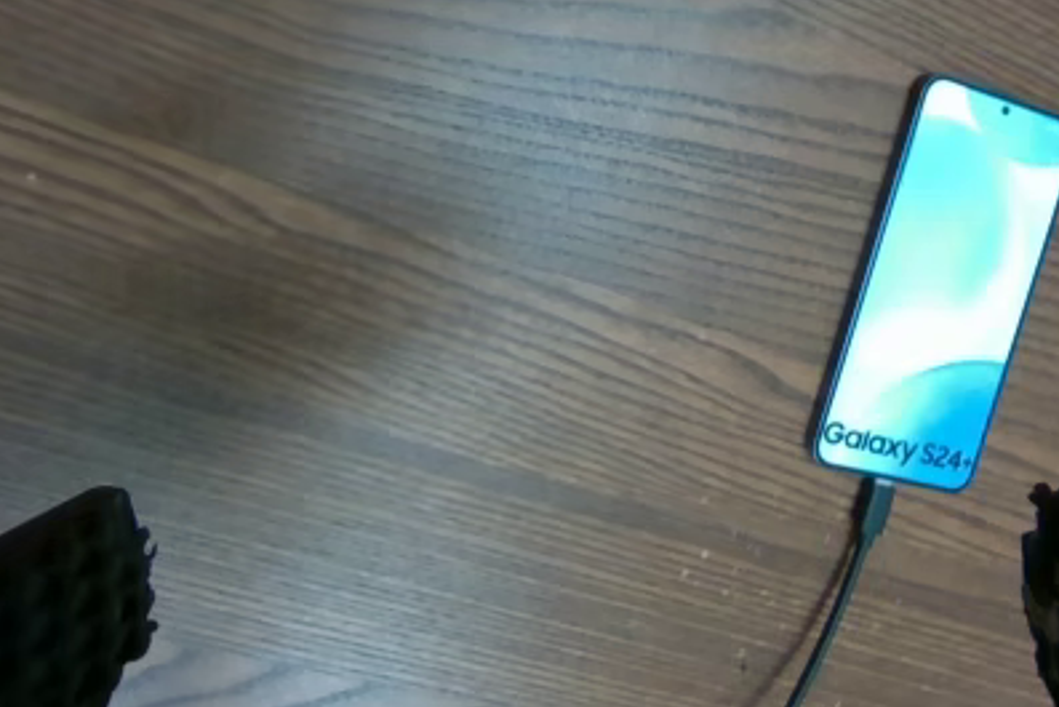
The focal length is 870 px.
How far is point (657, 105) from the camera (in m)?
0.312
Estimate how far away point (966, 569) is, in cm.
37.1
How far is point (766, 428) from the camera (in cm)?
33.9
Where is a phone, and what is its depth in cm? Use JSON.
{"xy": [982, 164], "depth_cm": 33.6}
